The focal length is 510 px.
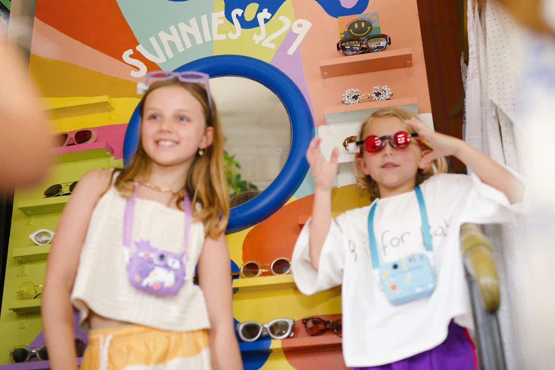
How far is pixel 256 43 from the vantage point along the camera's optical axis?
2318 mm

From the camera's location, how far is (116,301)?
1400 mm

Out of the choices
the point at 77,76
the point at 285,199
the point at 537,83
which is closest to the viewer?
the point at 537,83

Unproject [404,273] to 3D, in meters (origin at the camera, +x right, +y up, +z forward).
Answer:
(0.37, -0.26, 1.49)

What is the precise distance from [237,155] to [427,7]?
1.33 meters

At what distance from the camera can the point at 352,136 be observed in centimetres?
206

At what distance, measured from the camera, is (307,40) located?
7.49ft

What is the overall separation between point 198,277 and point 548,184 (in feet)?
3.42

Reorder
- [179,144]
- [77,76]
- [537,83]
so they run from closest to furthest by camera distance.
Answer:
[537,83] < [179,144] < [77,76]

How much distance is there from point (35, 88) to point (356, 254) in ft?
3.95

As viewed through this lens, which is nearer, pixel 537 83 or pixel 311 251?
pixel 537 83

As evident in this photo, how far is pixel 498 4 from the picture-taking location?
179 cm

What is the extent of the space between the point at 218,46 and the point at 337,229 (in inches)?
44.1

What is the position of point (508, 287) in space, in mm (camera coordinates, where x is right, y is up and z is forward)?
(704, -313, 1567)

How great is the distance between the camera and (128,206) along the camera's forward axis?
1.54 m

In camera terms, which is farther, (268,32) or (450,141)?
(268,32)

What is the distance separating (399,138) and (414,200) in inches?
8.1

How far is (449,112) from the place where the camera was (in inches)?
99.1

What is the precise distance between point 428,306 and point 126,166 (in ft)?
3.95

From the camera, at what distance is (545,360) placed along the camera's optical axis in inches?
45.6

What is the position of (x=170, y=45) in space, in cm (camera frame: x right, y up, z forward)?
(-49, 65, 238)

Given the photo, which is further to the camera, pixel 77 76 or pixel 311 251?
pixel 77 76

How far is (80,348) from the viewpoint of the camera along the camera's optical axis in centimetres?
186
